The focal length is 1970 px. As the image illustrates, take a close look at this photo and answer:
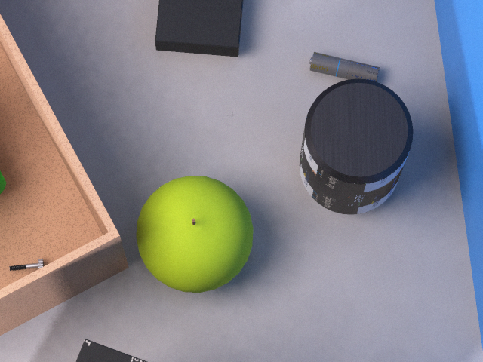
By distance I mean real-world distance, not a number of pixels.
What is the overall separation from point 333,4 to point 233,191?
181mm

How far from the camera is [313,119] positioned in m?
1.34

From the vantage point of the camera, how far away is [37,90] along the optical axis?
4.378ft

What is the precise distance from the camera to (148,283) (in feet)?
4.68

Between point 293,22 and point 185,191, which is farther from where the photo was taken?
point 293,22

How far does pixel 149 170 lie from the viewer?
1446 millimetres

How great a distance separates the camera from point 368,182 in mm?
1336

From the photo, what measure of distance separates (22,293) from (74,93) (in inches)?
7.69

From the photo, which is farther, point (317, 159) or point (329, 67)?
point (329, 67)

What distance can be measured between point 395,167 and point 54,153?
26.5 centimetres

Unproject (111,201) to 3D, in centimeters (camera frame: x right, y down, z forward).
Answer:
(-9.5, 1.5, 144.0)

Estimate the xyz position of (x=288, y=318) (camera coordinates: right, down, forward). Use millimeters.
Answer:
(34, 99, 1422)

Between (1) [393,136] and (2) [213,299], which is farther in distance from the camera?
(2) [213,299]

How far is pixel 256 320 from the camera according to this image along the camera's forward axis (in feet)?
4.66

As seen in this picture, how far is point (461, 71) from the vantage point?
1.38 metres

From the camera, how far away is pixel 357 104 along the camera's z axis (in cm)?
134.4

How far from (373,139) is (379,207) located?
11.3 centimetres
